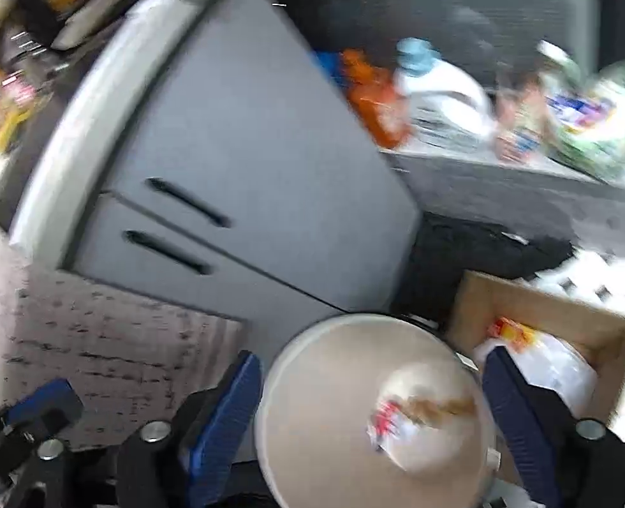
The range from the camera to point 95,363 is 14.2 inches.
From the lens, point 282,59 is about 20.1 inches away.
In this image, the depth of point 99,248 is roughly 14.5 inches.
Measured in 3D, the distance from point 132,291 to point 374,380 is 12.8 inches.
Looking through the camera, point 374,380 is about 19.9 inches away.
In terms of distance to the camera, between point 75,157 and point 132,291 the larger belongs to point 132,291.
